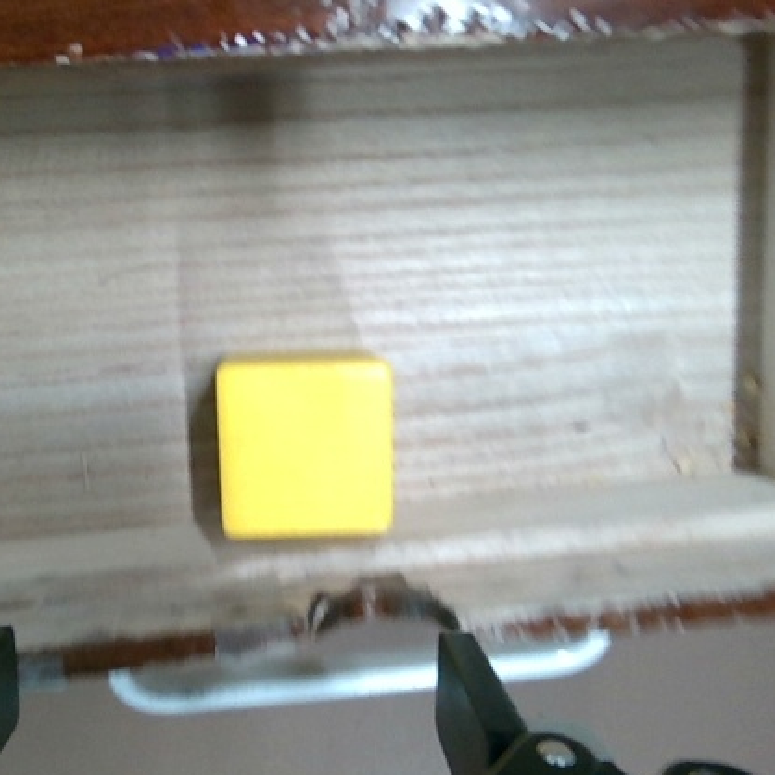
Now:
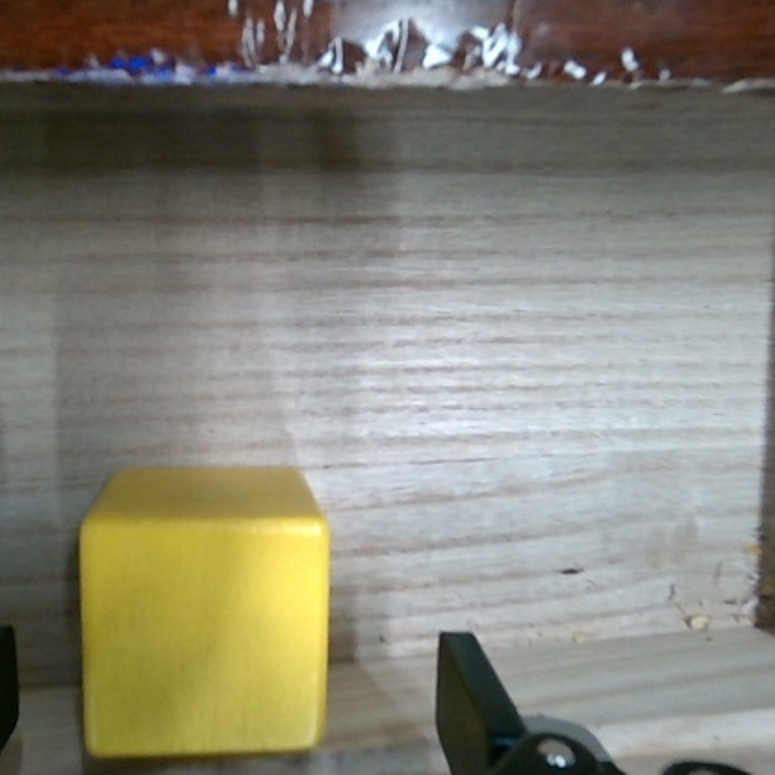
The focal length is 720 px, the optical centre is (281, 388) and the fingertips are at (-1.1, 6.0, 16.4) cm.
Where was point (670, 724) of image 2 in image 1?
[654, 523]
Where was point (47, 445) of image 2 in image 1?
[173, 337]
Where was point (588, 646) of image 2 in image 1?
[597, 489]
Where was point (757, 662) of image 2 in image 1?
[730, 491]
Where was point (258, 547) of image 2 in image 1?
[343, 382]
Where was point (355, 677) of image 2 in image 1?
[412, 511]
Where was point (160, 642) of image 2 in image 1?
[276, 451]
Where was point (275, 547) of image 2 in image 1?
[355, 382]
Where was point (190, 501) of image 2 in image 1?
[290, 357]
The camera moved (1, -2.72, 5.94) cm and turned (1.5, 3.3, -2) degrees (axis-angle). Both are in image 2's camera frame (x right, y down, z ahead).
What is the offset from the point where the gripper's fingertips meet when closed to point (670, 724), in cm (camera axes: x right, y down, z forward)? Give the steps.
Match in image 1: (654, 523)
Lens distortion: small
With the camera's turn undone = (654, 523) rotated by (-1.5, -3.3, 2) degrees = (600, 551)
Shift in y = 551 − 724 = -173 px
Pixels from centre = 551 − 388 = 163 px
Depth = (focal length × move down − pixels from centre × move ahead) / shift = (720 × (-2.72) − 163 × 5.94) / (-173) = (-1958.4 − 968.22) / (-173) = -2926.62 / (-173) = 16.9 cm
Right of the camera ≈ 9.3 cm
Down from the camera ≈ 8.0 cm
Offset = (right, down, depth) − fingertips = (9.3, 8.0, 16.9) − (-1.1, 6.0, 16.4) = (10.4, 2.0, 0.5) cm
Between the fingers? no
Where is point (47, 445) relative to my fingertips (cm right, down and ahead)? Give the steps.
Match in image 1: (173, 337)
Lens distortion: small
With the camera's turn undone = (173, 337) rotated by (-1.5, -3.3, 2) degrees = (132, 351)
Shift in y = 351 − 445 = -94 px
Pixels from centre = 351 − 388 = -37 px
Depth = (focal length × move down − pixels from centre × move ahead) / shift = (720 × (-2.72) − (-37) × 5.94) / (-94) = (-1958.4 − (-219.78)) / (-94) = -1738.62 / (-94) = 18.5 cm
Right of the camera = (x − centre x) × depth / focal length = (47 − 281) × 18.5 / 720 = -6.0 cm
Down from the camera = (y − centre y) × depth / focal length = (445 − 388) × 18.5 / 720 = 1.5 cm
Offset = (right, down, depth) − fingertips = (-6.0, 1.5, 18.5) − (-1.1, 6.0, 16.4) = (-4.9, -4.5, 2.1) cm
Between the fingers? no
